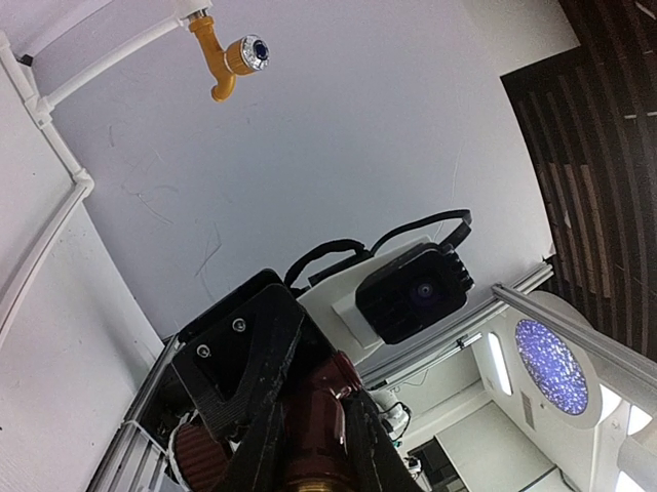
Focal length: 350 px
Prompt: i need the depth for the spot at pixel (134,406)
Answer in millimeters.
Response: Around 466 mm.

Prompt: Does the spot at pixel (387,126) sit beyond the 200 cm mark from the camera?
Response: no

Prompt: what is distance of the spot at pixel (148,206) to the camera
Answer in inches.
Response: Roughly 26.1 in.

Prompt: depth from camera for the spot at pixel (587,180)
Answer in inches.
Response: 70.5 in or so.

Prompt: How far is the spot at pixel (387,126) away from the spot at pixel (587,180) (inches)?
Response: Looks like 76.5 in.

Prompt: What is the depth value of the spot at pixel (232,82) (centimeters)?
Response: 33.9 cm, roughly.

